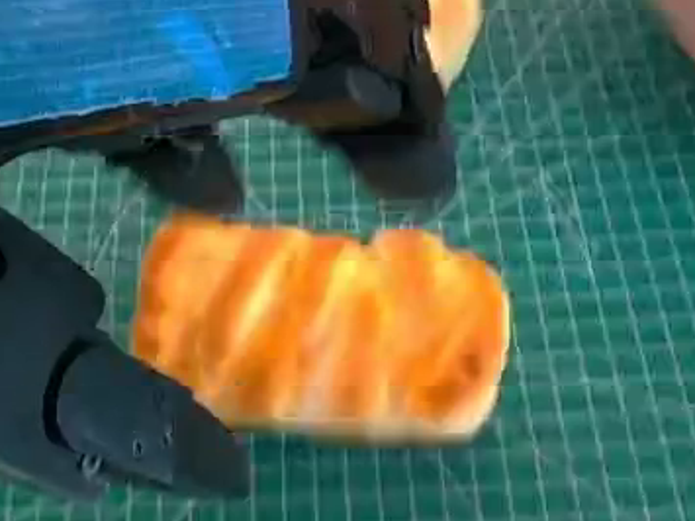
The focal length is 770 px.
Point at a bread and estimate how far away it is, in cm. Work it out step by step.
Location: (290, 330)
Edges: (136, 317), (507, 342)
Apparent size = sqrt((507 - 136)^2 + (342 - 317)^2) = 372 px
Physical size: about 10.5 cm
Depth = focal length * physical size / apparent size = 770 * 10.5 / 372 = 21.7 cm
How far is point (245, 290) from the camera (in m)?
0.215
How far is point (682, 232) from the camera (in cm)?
26.1
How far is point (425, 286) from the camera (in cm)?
21.6
